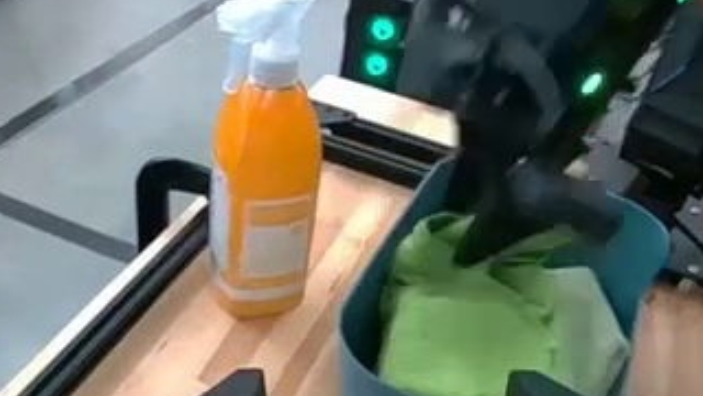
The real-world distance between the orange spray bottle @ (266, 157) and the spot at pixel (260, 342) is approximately 16 cm.
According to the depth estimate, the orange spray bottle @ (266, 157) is 49 cm from the camera.
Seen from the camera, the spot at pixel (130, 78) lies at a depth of 272 cm.
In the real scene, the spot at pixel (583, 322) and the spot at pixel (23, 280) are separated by 164 cm, point to point.
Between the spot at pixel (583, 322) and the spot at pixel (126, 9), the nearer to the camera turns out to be the spot at pixel (583, 322).
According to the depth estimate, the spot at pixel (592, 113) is 40 cm from the camera.
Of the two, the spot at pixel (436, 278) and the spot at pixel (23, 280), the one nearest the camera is the spot at pixel (436, 278).
